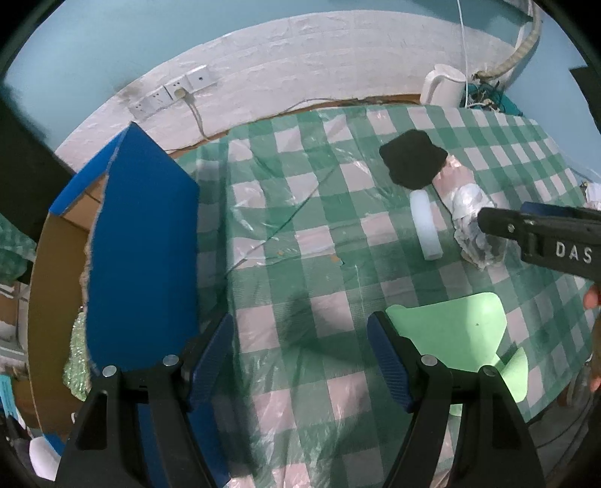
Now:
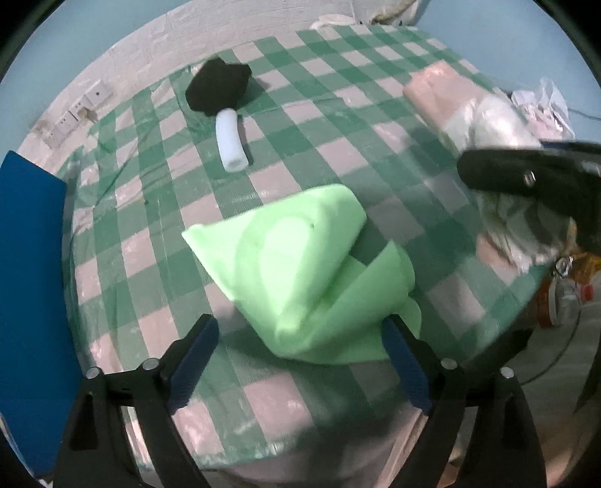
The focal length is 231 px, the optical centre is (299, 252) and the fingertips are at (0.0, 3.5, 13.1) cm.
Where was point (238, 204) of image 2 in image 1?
[430, 293]
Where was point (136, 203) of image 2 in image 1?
[328, 259]
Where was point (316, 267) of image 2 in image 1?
[478, 360]
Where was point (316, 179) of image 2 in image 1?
[481, 285]
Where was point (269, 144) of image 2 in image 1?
[452, 239]
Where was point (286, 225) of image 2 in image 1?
[462, 321]
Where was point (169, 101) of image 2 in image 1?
[346, 142]
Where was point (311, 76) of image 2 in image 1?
[474, 170]
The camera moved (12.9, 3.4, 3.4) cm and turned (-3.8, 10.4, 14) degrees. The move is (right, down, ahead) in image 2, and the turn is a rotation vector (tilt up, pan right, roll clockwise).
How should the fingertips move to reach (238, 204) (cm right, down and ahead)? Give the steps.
Match in image 1: (430, 293)
Lens distortion: too large to triangulate
Depth by eye ≈ 16.1 cm
Right of the camera ≈ -4.4 cm
Down from the camera ≈ -3.5 cm
From the fingertips = (right, down, depth) - fingertips = (-4.4, -3.5, 16.1) - (0.0, 3.5, 13.1) = (-4.4, -7.0, 3.0) cm
Between the fingers? no
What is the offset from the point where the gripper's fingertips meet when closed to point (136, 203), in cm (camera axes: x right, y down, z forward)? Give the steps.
Match in image 1: (328, 259)
Lens distortion: too large to triangulate
Depth by eye ≈ 16.0 cm
Right of the camera ≈ -14.0 cm
Down from the camera ≈ -4.3 cm
From the fingertips = (right, down, depth) - fingertips = (-14.0, -4.3, 16.0) - (0.0, 3.5, 13.1) = (-14.0, -7.8, 2.9) cm
Between the fingers? no
